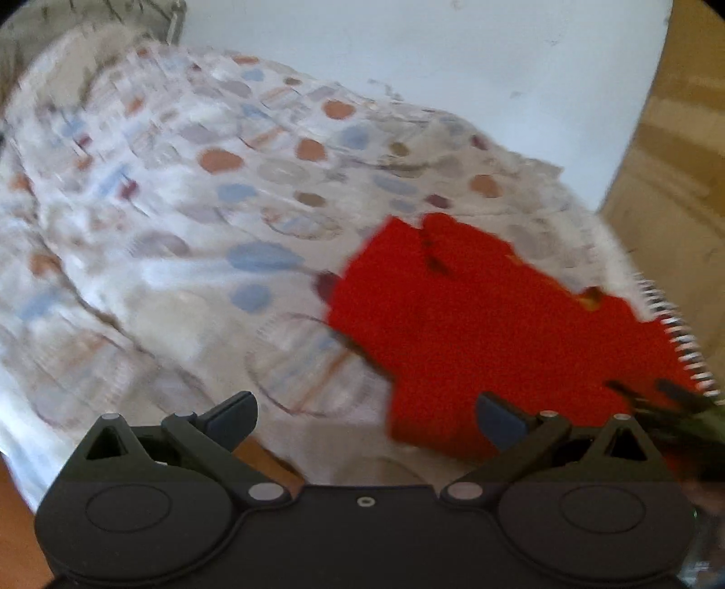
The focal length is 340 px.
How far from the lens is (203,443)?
77 mm

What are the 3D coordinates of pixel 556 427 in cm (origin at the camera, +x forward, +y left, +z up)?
(8.5, -5.6, -3.3)

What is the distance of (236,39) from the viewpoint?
1.13 m

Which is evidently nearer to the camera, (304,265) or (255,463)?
(255,463)

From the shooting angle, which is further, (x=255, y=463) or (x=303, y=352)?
(x=303, y=352)

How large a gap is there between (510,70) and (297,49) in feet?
3.08

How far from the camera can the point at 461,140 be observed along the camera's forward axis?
0.61 meters

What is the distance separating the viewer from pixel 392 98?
4.137 feet

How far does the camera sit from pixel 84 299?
0.22 m

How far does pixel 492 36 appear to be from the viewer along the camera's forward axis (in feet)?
3.28

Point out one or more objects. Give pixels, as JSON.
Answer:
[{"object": "red cloth", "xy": [490, 326]}]

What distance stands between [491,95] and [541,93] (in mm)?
236

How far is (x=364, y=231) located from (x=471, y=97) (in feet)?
4.11

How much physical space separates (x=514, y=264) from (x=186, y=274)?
336mm

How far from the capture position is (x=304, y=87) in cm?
57.1

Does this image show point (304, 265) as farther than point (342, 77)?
No

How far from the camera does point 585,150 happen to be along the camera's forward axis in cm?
119.7

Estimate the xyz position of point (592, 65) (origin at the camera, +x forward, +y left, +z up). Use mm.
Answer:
(947, -1008, 1107)
